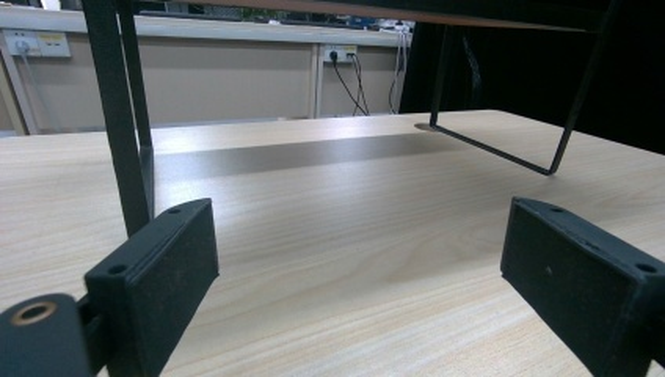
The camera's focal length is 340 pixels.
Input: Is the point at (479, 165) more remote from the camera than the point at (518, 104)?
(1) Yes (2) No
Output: 2
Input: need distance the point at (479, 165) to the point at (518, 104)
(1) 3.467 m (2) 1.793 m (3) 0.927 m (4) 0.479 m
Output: 3
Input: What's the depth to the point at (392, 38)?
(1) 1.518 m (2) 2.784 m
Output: 1
